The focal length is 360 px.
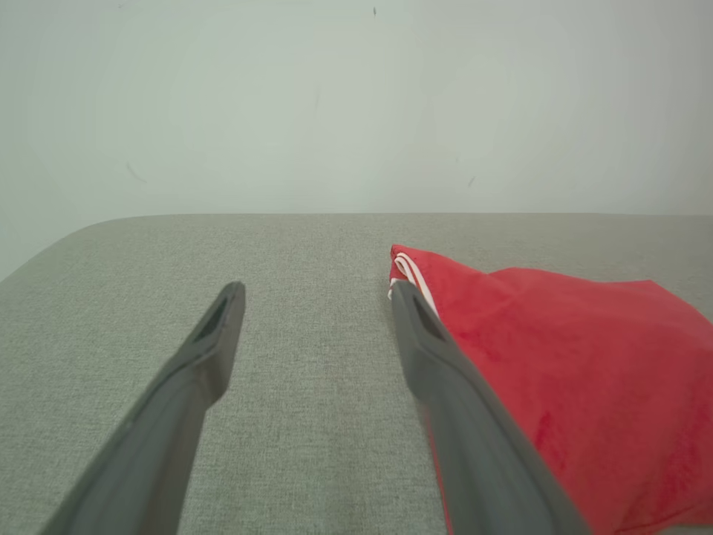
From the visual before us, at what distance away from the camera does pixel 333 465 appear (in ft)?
0.610

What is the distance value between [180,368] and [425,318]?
6.0cm

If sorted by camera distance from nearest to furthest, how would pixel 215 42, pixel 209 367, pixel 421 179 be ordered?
pixel 209 367
pixel 215 42
pixel 421 179

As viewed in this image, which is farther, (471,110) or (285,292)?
(471,110)

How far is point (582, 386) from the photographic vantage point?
0.202 m

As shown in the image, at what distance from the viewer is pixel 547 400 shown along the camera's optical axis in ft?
0.653

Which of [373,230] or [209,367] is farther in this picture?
[373,230]

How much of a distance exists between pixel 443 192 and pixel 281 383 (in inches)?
20.57

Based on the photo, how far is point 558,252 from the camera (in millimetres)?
387

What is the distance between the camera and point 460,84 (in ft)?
1.912

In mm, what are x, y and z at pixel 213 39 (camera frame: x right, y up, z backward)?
(-208, 334, -511)

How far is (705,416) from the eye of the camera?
193 mm

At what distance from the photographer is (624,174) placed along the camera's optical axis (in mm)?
682

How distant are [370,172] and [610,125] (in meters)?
0.402

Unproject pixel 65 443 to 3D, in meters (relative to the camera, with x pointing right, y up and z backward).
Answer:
(-0.165, -0.100, -0.179)

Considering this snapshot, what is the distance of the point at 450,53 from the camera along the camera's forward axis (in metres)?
0.561

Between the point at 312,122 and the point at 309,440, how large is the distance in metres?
0.510
